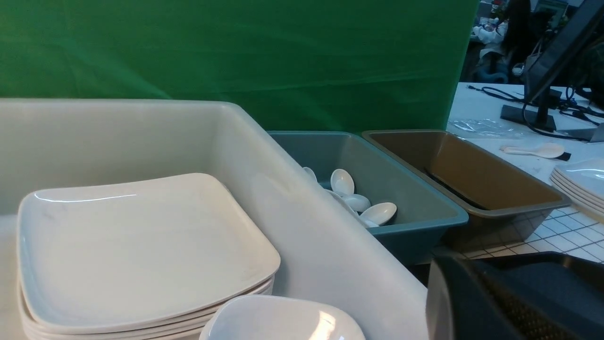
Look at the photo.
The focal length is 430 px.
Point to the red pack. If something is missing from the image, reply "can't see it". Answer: can't see it
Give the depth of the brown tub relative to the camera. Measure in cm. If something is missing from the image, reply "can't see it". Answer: The brown tub lies at roughly 82.3 cm from the camera.
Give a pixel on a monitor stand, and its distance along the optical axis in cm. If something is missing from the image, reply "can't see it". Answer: (529,116), 147.7 cm
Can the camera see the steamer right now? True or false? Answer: False.
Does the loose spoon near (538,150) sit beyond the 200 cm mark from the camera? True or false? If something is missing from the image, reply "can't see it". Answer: False.
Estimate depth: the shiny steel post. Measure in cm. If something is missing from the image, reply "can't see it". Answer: can't see it
